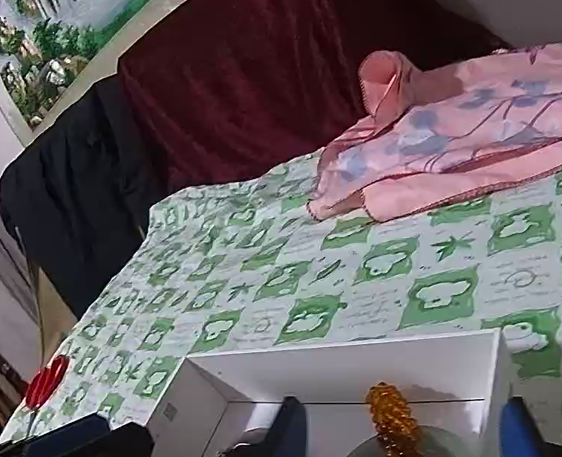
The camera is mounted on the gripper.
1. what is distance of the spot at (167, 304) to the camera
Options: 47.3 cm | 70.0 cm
47.3 cm
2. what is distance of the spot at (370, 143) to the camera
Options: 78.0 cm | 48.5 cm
48.5 cm
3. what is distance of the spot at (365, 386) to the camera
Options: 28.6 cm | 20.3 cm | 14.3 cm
20.3 cm
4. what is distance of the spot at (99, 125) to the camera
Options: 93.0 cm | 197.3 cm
93.0 cm
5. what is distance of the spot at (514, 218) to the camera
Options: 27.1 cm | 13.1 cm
27.1 cm
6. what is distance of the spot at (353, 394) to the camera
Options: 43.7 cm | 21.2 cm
21.2 cm
